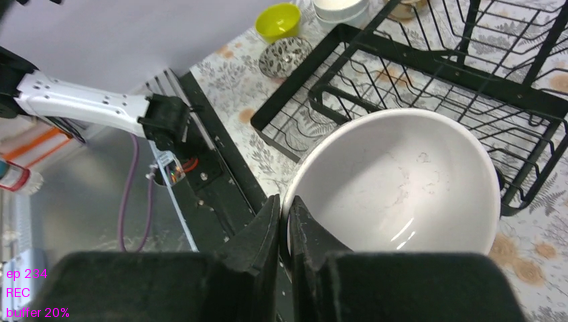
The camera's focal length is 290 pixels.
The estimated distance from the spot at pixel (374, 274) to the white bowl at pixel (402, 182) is 14.9 cm.
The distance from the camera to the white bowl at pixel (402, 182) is 16.9 cm.
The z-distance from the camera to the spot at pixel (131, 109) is 49.5 cm.
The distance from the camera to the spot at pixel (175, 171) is 62.2 cm.
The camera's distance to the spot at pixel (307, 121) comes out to 58.5 cm.
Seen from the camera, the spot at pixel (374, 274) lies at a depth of 3.2 cm.
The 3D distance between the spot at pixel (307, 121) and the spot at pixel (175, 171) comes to 30.2 cm.
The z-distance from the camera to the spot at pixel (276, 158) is 56.6 cm.
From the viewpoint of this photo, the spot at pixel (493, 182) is 14.0 cm away.
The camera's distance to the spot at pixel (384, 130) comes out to 14.7 cm.
